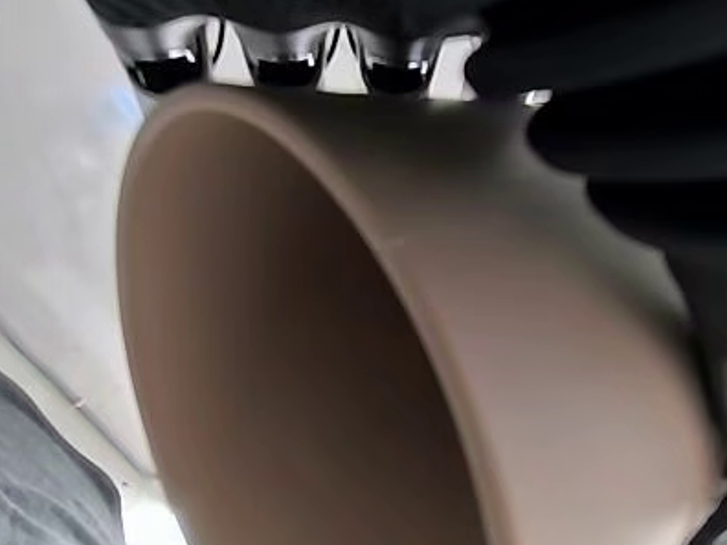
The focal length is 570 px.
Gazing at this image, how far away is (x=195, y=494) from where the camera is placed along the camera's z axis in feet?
0.432

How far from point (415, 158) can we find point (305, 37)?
4.2cm

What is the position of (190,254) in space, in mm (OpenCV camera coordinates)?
(-38, -4, 127)

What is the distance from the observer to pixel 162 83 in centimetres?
10.9

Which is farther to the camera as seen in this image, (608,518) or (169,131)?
(169,131)

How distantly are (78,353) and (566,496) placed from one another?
816 mm

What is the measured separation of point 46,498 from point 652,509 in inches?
19.76

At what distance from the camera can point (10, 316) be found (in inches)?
28.30

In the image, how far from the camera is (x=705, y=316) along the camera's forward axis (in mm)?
65

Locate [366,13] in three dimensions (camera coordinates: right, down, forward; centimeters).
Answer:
(0.0, -3.6, 8.4)

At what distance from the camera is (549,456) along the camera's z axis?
0.060 m

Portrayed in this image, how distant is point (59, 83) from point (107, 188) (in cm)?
12.4

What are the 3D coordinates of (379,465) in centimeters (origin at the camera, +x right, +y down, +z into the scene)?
(0.4, 4.7, 13.6)

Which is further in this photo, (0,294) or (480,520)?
(0,294)

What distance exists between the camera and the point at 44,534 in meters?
0.405

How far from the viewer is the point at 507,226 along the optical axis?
0.226ft

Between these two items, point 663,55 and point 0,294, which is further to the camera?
point 0,294

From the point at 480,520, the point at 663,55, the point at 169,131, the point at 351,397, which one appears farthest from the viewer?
the point at 351,397

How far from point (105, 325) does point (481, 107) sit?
784mm

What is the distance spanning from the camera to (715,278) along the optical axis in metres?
0.059

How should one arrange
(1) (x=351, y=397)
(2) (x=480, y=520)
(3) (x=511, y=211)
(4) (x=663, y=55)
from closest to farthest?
(4) (x=663, y=55) → (3) (x=511, y=211) → (2) (x=480, y=520) → (1) (x=351, y=397)

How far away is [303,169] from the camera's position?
12.3cm

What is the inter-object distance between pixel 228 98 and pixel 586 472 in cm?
6.8
